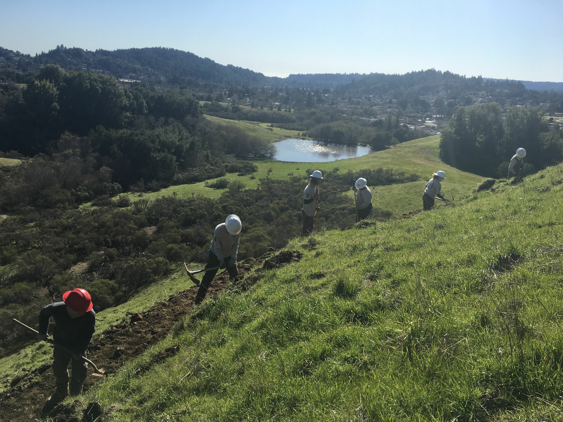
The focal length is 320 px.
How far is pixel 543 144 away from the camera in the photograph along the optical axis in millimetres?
48594

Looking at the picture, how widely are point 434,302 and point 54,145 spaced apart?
5155 centimetres

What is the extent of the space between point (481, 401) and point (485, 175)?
5526 cm

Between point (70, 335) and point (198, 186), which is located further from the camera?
point (198, 186)

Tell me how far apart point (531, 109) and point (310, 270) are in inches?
2508

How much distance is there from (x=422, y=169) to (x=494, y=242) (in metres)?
40.3

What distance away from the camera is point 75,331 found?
18.4 ft

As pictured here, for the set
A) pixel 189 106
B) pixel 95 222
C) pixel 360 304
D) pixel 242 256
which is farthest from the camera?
pixel 189 106

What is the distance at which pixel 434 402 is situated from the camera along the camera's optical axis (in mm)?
2607

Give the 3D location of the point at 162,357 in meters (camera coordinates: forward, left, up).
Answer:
(5.24, 1.95, -2.41)

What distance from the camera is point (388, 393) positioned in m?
2.82

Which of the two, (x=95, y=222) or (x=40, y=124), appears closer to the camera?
(x=95, y=222)

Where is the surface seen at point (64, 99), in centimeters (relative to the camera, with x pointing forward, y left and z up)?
(4819, 3276, 1680)

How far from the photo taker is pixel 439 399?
262 cm

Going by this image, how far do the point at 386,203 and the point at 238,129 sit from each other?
4974cm

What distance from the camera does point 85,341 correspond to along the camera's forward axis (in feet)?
18.5

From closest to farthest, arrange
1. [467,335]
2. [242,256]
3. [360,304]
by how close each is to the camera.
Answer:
[467,335], [360,304], [242,256]

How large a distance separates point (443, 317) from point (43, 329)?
250 inches

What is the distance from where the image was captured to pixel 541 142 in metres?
49.1

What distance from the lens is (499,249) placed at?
17.1ft

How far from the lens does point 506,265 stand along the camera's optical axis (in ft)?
15.7

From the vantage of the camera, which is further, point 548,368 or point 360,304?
point 360,304

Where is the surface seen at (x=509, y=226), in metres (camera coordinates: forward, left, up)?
(6.88, -4.91, -0.33)
